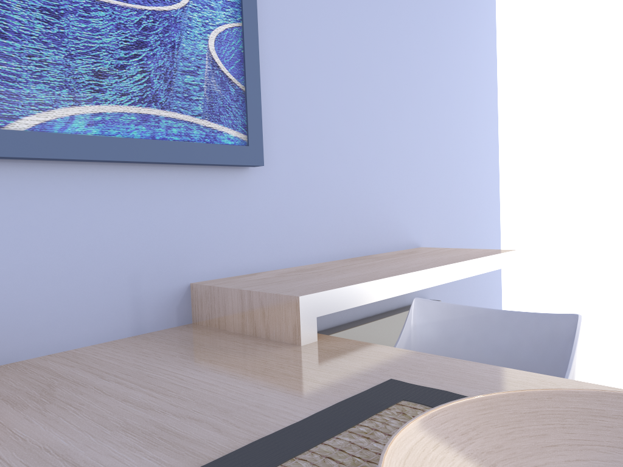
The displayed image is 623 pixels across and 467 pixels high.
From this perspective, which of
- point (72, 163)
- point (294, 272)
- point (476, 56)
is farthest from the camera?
point (476, 56)

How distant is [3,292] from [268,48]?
1.13 m

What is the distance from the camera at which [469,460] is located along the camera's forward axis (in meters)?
0.61

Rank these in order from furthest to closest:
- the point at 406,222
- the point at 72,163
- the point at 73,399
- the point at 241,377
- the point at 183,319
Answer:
1. the point at 406,222
2. the point at 183,319
3. the point at 72,163
4. the point at 241,377
5. the point at 73,399

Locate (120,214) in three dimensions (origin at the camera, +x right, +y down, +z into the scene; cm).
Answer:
(-52, -5, 146)

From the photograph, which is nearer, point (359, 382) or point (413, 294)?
point (359, 382)

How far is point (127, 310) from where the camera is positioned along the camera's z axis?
1478mm

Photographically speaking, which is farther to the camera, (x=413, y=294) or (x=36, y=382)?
(x=413, y=294)

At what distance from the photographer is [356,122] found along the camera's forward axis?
220 cm

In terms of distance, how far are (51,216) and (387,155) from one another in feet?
4.75

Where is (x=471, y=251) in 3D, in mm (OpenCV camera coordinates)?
(673, 75, 2266)

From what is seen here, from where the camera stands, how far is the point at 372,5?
2.28 m

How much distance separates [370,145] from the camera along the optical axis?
2.27 m

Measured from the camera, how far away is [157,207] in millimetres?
1542

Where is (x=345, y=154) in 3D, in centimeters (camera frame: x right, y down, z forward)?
(14, -32, 216)

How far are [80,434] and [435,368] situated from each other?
67 cm

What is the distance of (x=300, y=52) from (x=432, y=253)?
38.0 inches

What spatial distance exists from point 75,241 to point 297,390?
74cm

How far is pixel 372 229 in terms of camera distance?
2.28 m

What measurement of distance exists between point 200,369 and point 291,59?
47.5 inches

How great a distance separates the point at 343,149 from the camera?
214 centimetres

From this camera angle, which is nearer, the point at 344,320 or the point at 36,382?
the point at 36,382

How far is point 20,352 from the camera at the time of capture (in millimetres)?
1280
